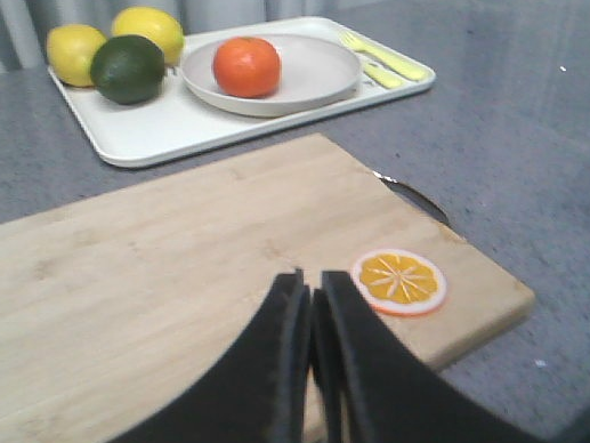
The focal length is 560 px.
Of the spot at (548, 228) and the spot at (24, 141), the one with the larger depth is the spot at (24, 141).
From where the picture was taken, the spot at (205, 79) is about 62.4 centimeters away.
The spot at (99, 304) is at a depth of 33.7 centimeters.
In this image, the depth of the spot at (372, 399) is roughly 7.4 centimeters.
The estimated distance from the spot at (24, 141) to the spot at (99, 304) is 26.7 centimeters.
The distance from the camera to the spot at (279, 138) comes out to 53.3 centimeters.
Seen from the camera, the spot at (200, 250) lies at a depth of 37.5 centimeters.
